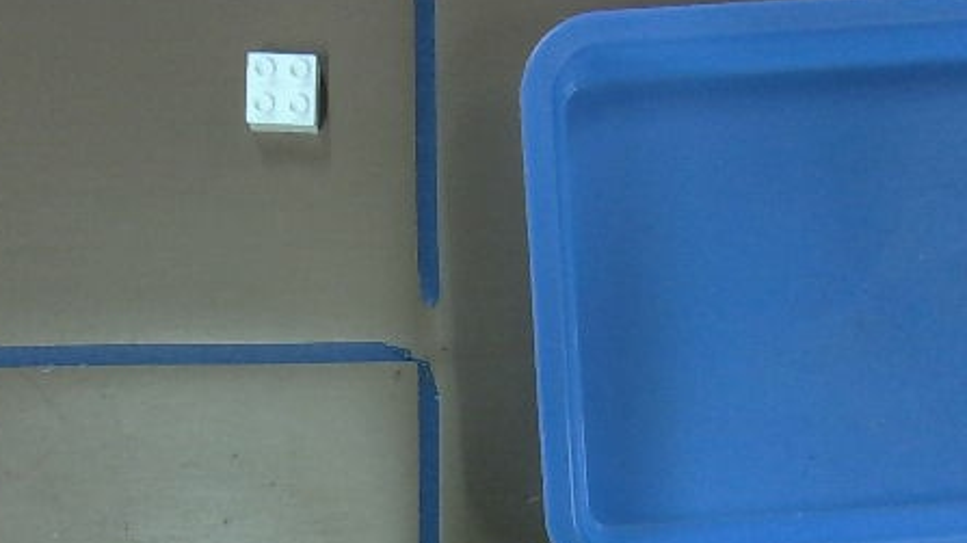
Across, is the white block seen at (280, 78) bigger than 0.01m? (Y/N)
Y.
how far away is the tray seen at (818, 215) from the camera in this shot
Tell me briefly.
The tray seen at (818, 215) sits 19.2in from the camera.
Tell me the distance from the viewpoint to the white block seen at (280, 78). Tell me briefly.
The estimated depth of the white block seen at (280, 78) from the camera is 18.7in.
